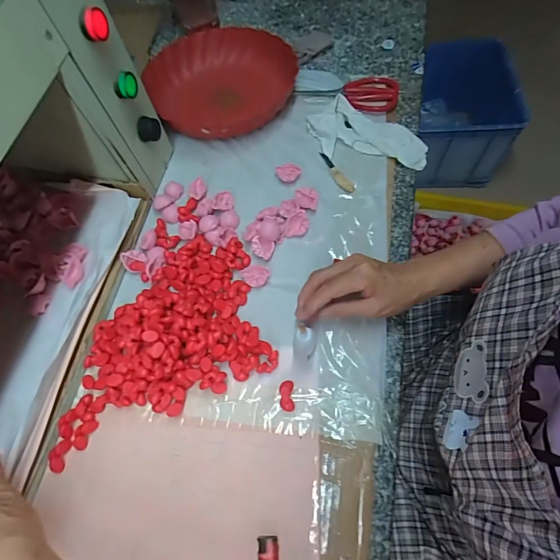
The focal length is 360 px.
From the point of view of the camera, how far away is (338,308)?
39.0cm

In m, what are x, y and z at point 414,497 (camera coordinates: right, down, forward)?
(0.164, 0.265, 0.436)

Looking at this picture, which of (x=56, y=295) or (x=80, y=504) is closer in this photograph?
(x=80, y=504)

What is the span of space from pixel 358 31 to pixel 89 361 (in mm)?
743

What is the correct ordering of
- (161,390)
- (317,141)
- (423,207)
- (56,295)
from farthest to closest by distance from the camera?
(423,207) → (317,141) → (56,295) → (161,390)

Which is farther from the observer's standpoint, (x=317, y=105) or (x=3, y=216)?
(x=317, y=105)

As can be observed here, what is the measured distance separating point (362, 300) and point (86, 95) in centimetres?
36.1

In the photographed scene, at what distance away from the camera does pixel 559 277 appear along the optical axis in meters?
0.269

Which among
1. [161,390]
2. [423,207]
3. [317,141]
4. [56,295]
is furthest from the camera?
[423,207]

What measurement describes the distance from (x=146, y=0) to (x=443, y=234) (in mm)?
1110

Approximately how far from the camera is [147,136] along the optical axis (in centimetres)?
47.7

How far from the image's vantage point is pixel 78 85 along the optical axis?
36.0 centimetres

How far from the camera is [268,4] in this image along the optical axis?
75.6 centimetres

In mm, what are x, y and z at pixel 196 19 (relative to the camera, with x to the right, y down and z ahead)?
(-167, -522, 716)

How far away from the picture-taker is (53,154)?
0.463 m

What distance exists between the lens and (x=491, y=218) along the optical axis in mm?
1331

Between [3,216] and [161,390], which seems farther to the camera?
[3,216]

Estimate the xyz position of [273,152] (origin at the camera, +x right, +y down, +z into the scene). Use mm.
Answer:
(-10, -193, 538)

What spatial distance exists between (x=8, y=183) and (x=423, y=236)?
1.232 meters

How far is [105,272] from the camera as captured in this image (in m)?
0.444

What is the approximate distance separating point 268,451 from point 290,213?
11.31 inches

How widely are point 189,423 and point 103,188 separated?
0.328 metres

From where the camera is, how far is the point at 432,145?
3.976ft
